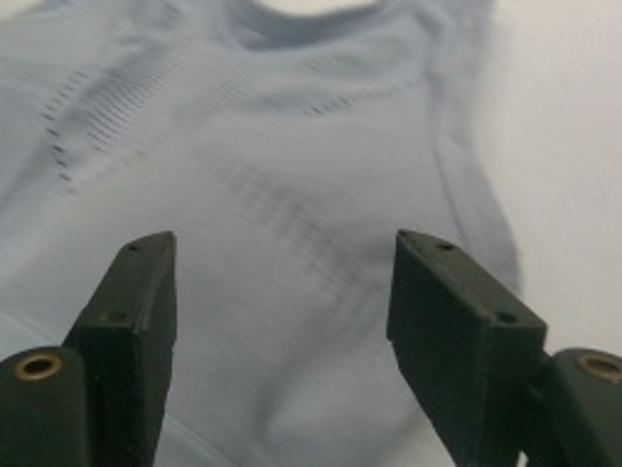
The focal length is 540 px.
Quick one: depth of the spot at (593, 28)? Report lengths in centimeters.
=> Close to 30cm.
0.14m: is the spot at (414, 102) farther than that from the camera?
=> Yes
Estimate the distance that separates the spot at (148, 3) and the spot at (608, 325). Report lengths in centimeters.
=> 26cm
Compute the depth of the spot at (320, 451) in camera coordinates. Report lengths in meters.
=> Looks like 0.16m.
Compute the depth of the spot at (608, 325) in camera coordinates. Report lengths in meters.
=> It's 0.19m away.
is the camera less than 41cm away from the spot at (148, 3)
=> Yes
